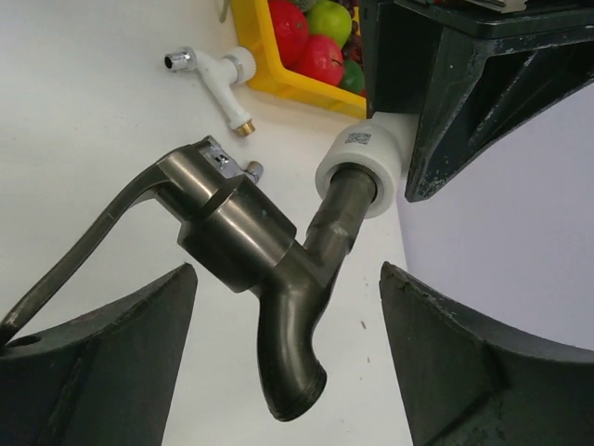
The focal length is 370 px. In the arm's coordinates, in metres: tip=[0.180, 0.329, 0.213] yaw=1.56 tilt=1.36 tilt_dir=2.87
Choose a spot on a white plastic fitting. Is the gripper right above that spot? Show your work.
White plastic fitting: pixel (236, 69)
Where the gripper would land: (287, 275)
Error right in the image ≈ 0.093 m, after correcting for the viewing angle (in raw pixels, the point is left of the landing spot)
Error up in the image ≈ 0.276 m
Image right, in the arm's axes = (cos(yaw), sin(yaw)) = (cos(1.56), sin(1.56)) = (0.011, 1.000)
Image up, in the arm's axes = (-sin(yaw), cos(yaw)) = (-1.000, 0.011)
Move = error right × image right + error up × image up = 0.093 × (0.011, 1.000) + 0.276 × (-1.000, 0.011) = (-0.275, 0.096) m
New position = tip + move = (0.180, 0.329) + (-0.275, 0.096) = (-0.095, 0.425) m
Distance to move = √((-0.275)² + 0.096²) = 0.291 m
Lined up (within 0.02 m)? 0.291 ≥ 0.02, so no
